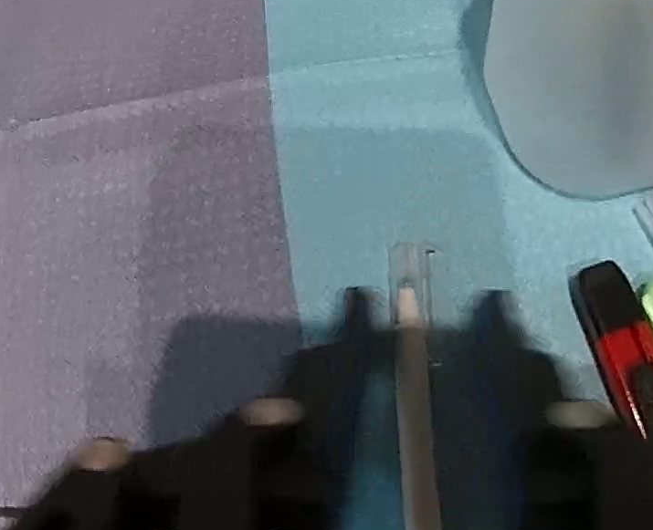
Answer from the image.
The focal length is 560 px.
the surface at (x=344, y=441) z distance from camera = 8 centimetres
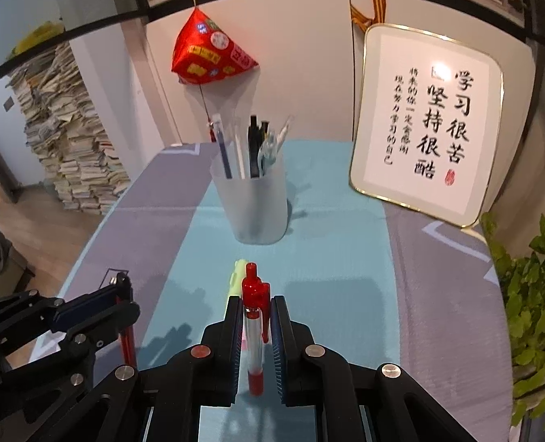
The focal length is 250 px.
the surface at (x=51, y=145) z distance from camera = 91 centimetres
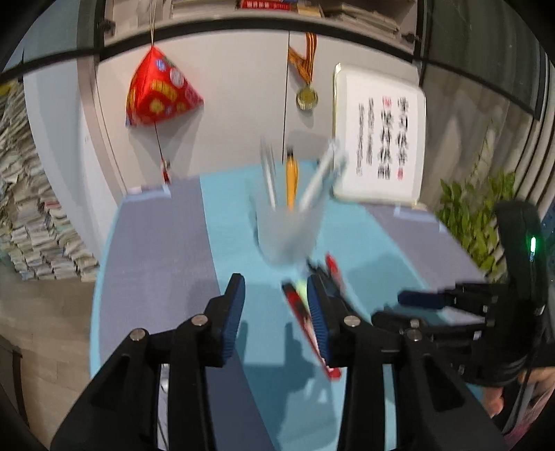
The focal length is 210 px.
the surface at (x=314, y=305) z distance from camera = 10 centimetres
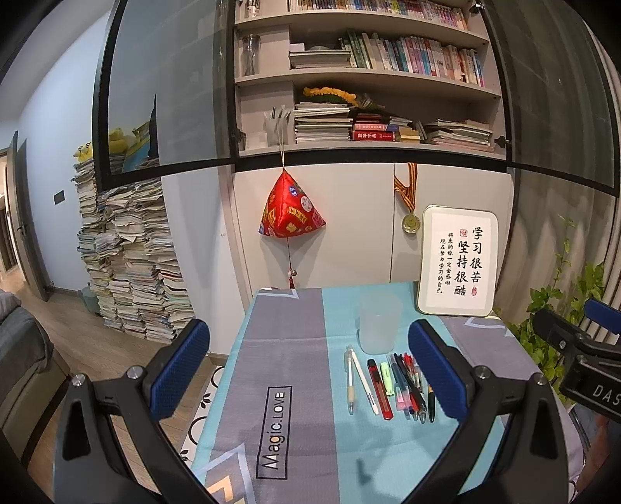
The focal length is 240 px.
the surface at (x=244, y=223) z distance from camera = 78 centimetres
